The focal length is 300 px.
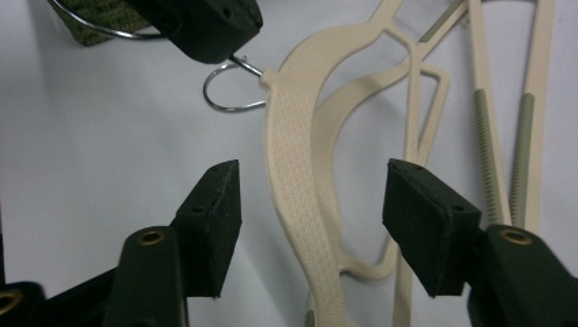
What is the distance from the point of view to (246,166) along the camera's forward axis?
16.8 centimetres

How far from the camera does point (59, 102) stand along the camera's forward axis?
0.660ft

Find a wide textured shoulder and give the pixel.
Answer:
(293, 169)

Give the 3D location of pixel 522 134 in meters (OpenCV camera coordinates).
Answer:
(0.137, -0.018, 0.170)

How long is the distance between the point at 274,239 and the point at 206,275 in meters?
0.077

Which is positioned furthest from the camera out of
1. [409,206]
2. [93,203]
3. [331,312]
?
[93,203]

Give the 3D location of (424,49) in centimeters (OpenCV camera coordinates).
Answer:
(10.0, -8.4, 21.6)

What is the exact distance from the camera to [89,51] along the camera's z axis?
0.761 feet

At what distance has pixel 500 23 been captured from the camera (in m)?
0.233

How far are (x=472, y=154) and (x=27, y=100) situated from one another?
0.290 m

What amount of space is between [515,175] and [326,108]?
11.1 cm

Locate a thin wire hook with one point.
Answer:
[228,93]

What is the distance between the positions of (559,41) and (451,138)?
0.136 metres

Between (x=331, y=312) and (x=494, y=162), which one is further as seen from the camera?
(x=494, y=162)

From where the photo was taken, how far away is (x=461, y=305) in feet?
0.399

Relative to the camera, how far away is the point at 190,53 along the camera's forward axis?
9.9cm

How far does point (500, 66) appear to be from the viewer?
0.207 m

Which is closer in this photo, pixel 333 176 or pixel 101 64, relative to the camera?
pixel 333 176

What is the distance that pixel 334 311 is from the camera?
0.120 m
